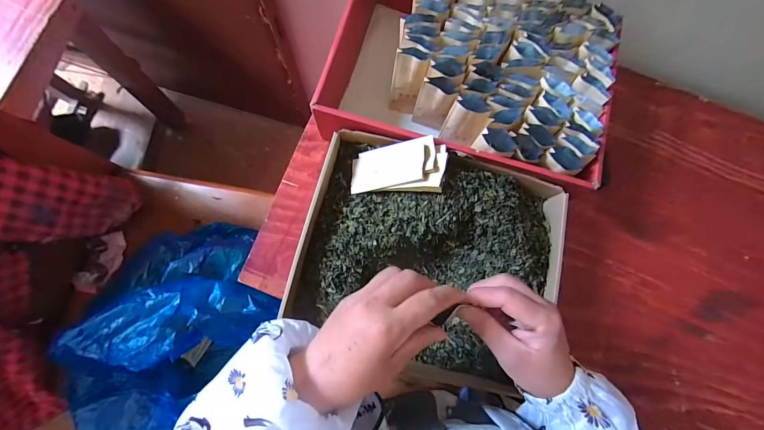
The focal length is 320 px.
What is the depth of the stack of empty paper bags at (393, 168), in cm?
42.7
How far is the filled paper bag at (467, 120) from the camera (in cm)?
46.0
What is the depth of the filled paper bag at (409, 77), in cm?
47.9
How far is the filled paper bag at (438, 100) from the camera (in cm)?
47.3
